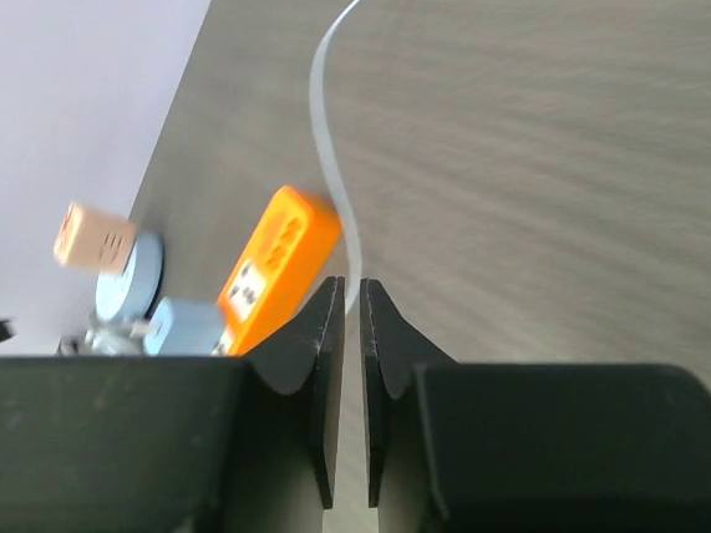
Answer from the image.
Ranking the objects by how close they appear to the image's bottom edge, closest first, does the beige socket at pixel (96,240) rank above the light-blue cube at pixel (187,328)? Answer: no
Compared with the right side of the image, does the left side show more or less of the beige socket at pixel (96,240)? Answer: more
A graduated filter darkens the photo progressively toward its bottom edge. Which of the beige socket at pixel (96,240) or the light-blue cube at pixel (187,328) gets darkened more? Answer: the light-blue cube
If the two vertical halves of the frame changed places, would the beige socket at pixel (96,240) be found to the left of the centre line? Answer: no
